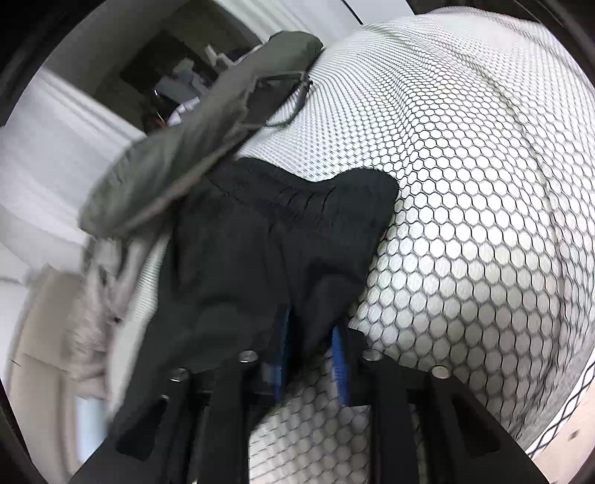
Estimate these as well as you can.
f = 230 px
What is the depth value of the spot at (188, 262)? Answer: 25.7 centimeters
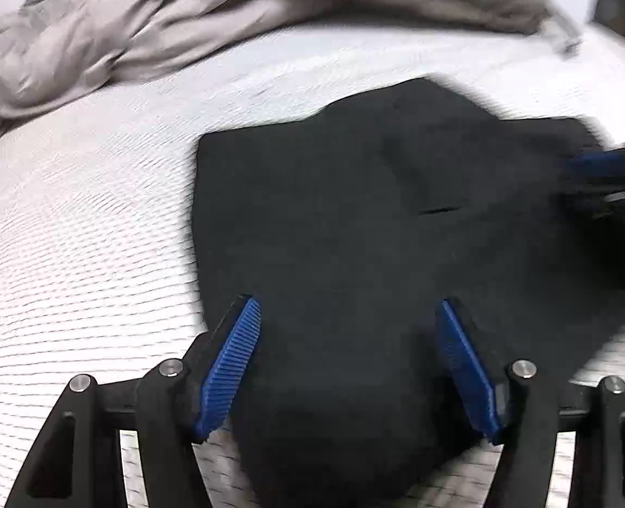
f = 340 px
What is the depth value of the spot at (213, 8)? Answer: 44.8 centimeters
